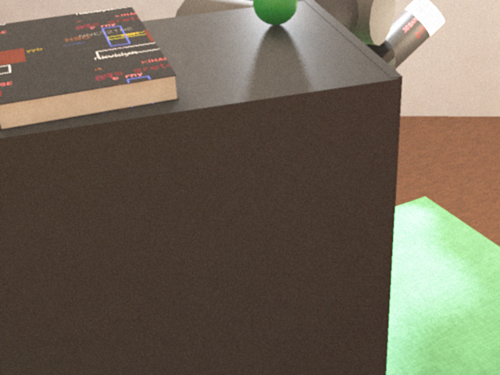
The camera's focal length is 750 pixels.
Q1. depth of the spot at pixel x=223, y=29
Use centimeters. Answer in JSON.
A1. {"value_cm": 87.7}

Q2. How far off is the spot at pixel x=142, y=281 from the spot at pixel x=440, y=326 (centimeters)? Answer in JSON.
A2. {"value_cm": 65.1}

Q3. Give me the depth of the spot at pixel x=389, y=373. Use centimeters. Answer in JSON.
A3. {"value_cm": 115.2}

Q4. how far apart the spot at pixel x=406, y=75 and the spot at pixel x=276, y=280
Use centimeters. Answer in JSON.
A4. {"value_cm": 331.1}

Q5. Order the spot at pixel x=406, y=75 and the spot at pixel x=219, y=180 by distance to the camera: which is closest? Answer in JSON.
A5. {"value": "spot at pixel x=219, y=180"}

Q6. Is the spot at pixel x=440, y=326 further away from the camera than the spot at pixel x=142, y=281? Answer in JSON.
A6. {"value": true}

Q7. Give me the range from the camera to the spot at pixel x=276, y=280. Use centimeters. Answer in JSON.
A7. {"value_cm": 80.4}

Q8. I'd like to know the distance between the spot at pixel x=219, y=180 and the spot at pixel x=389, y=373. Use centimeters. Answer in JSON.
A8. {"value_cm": 57.1}

